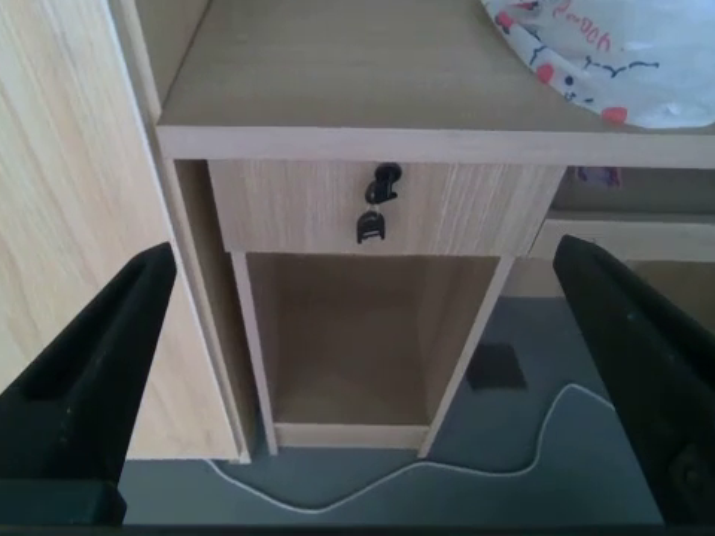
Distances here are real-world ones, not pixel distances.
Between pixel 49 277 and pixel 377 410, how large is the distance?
55.3 cm

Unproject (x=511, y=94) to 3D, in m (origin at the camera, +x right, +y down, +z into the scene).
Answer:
(0.122, -0.138, 0.406)

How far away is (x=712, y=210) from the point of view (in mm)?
492

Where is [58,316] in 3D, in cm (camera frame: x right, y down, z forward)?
(-31.1, 5.1, 48.8)

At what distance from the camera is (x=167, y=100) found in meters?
0.367

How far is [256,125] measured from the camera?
353 mm

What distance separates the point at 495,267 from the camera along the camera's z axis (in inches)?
20.20

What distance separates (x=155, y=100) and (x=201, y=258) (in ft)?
0.540

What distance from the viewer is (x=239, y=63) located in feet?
1.346

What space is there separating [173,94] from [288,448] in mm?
683

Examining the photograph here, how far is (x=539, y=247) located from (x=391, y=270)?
0.535 meters

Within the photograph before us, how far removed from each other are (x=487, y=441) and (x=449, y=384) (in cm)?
32.6

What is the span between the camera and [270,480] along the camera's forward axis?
839 mm

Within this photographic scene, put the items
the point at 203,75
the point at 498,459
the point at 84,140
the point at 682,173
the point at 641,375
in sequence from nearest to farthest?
the point at 641,375
the point at 84,140
the point at 203,75
the point at 682,173
the point at 498,459

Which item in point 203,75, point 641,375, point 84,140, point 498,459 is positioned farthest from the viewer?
point 498,459

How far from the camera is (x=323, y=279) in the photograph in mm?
978

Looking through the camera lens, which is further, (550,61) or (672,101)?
(550,61)

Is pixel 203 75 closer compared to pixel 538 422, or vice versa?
pixel 203 75

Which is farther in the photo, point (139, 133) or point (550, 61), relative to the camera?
point (550, 61)

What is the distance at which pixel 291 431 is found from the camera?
0.818m

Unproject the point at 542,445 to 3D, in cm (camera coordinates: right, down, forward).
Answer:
(34.5, 33.4, 94.5)

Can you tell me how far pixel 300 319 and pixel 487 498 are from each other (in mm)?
456

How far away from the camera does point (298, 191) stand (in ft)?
1.344
